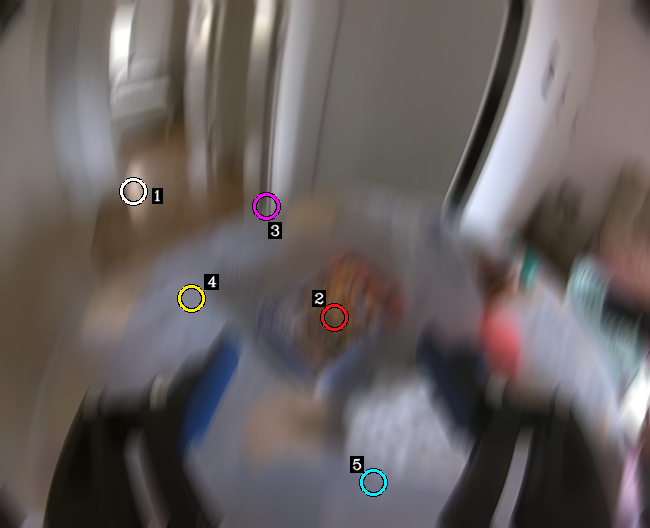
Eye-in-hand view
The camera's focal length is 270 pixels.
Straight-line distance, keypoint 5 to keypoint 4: 17 cm.
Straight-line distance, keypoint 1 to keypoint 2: 220 cm.
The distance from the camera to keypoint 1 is 165 cm.
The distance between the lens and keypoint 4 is 18 cm.
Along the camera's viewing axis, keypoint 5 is 11 cm out.
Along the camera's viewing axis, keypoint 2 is 17 cm out.
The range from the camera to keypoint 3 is 104 cm.
